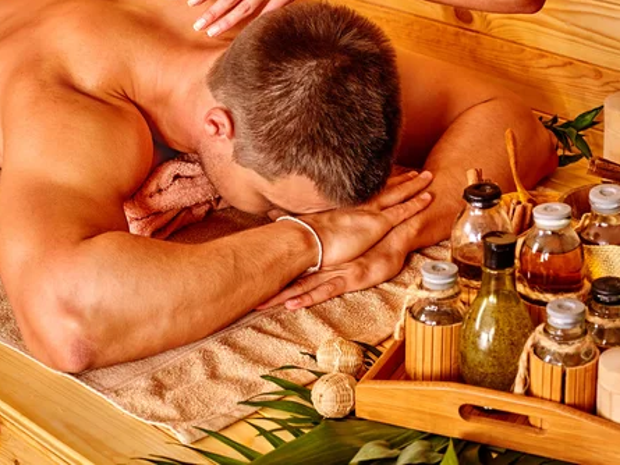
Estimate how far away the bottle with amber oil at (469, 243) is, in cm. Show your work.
Endpoints: (497, 186), (462, 302)
True size ≈ 15.9 cm
Apparent size = √((497 - 462)² + (302 - 186)²) = 121 px
Focal length ≈ 1190 px
Distance = focal length · true size / apparent size = 1190 · 15.9 / 121 = 156.4 cm
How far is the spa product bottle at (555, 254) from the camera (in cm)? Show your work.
Endpoints: (551, 202), (551, 295)
True size ≈ 11.2 cm
Apparent size = 295 - 202 = 93 px
Distance = focal length · true size / apparent size = 1190 · 11.2 / 93 = 143.3 cm
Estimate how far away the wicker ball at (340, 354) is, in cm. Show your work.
Endpoints: (315, 356), (364, 356)
True size ≈ 6.8 cm
Apparent size = 364 - 315 = 49 px
Distance = focal length · true size / apparent size = 1190 · 6.8 / 49 = 165.1 cm
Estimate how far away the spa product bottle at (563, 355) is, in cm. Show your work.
Endpoints: (568, 297), (561, 404)
True size ≈ 12.1 cm
Apparent size = √((568 - 561)² + (404 - 297)²) = 107 px
Distance = focal length · true size / apparent size = 1190 · 12.1 / 107 = 134.6 cm
